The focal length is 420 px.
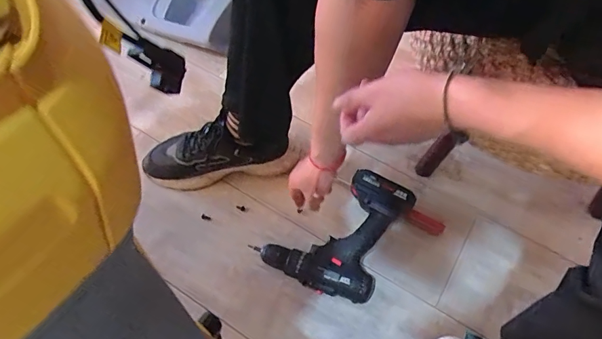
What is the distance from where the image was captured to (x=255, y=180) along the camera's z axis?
0.78 metres

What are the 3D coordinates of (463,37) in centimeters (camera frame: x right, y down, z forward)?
(21.5, -17.4, 55.3)

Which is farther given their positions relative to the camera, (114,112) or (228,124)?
(228,124)

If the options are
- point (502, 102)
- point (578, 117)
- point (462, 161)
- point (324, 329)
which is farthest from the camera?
point (462, 161)

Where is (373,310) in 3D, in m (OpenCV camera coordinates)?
(0.115, 0.224, 0.666)

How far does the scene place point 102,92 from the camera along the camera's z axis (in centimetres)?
16.5

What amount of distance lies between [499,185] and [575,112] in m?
0.58

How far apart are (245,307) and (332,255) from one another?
159 mm

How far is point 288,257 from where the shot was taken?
66.2 cm

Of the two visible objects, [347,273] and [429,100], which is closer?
[429,100]

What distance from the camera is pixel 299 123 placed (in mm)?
722

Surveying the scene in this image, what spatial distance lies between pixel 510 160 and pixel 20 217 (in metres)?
0.60

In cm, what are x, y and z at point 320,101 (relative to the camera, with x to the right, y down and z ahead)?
(2.3, -8.2, 50.4)

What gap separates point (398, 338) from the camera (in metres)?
0.65

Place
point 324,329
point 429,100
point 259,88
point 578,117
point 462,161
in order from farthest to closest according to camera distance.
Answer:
point 462,161
point 324,329
point 259,88
point 429,100
point 578,117

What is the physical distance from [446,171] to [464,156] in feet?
0.24

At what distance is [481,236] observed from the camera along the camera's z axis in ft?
2.38

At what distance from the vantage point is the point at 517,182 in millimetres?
787

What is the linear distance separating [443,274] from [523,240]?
0.525 ft

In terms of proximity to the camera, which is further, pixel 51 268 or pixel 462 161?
pixel 462 161

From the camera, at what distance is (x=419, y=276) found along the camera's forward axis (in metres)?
0.70

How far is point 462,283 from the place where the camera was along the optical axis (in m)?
0.69
